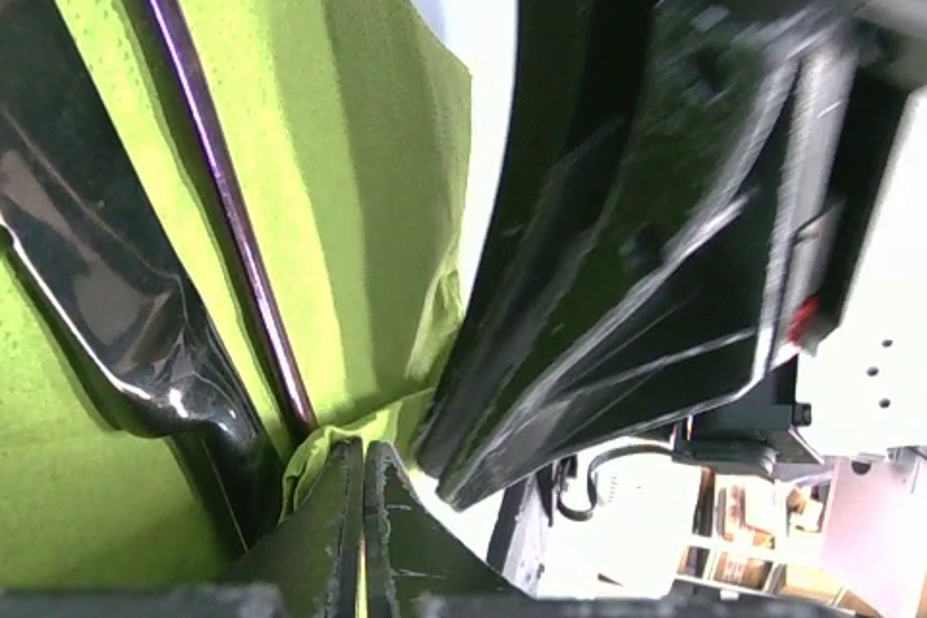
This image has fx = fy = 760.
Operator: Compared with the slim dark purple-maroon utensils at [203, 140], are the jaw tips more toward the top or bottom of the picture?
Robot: Bottom
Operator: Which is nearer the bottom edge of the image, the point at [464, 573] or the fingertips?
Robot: The point at [464, 573]
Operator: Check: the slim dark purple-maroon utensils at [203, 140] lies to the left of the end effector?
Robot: Yep
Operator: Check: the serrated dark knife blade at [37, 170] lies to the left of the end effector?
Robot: Yep
